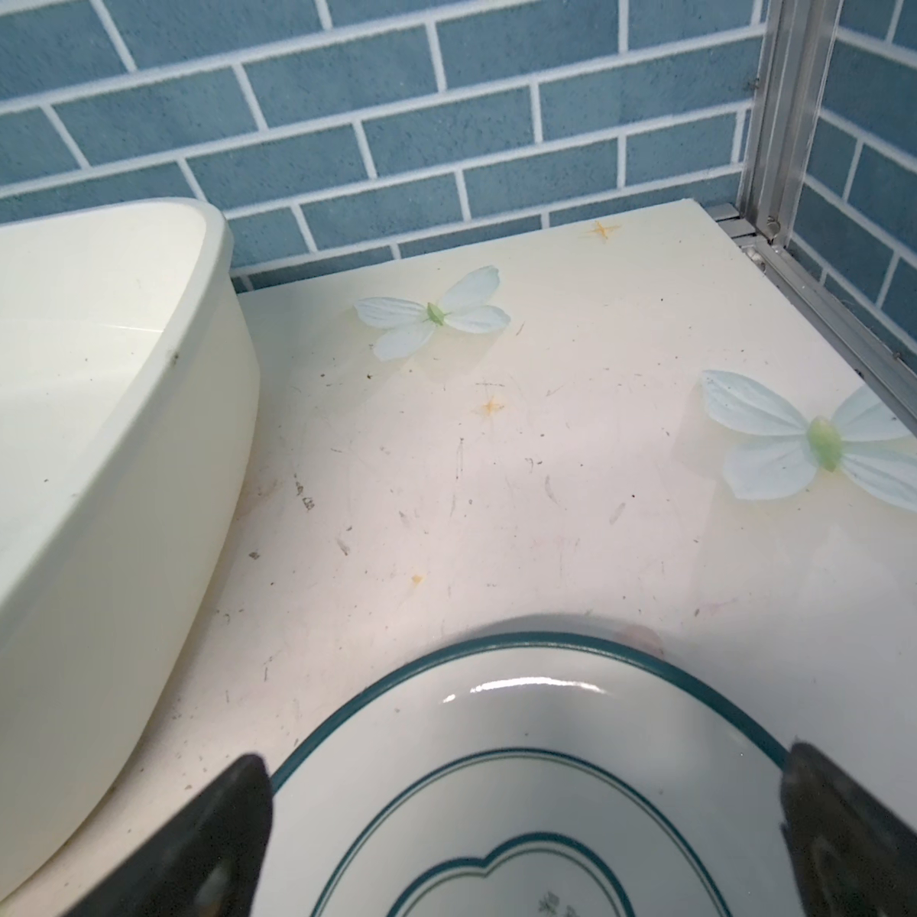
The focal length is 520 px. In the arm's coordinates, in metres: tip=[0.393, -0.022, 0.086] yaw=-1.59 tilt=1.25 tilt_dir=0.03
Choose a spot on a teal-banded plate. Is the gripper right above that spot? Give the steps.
Teal-banded plate: pixel (537, 775)
Going straight down, the gripper lands at: (548, 862)
Gap right in the picture ≈ -0.001 m
Gap up in the picture ≈ 0.022 m
Picture right, in the arm's axes = (cos(yaw), sin(yaw)) = (cos(-1.59), sin(-1.59)) = (-0.019, -1.000)
Picture up, in the arm's axes = (-sin(yaw), cos(yaw)) = (1.000, -0.019)
Move = gap right × picture right + gap up × picture up = -0.001 × (-0.019, -1.000) + 0.022 × (1.000, -0.019) = (0.022, 0.001) m
New position = tip + move = (0.393, -0.022) + (0.022, 0.001) = (0.415, -0.021) m
Length of the move = √(0.022² + 0.001²) = 0.022 m
Lined up (within 0.02 m)? 0.022 ≥ 0.02, so no
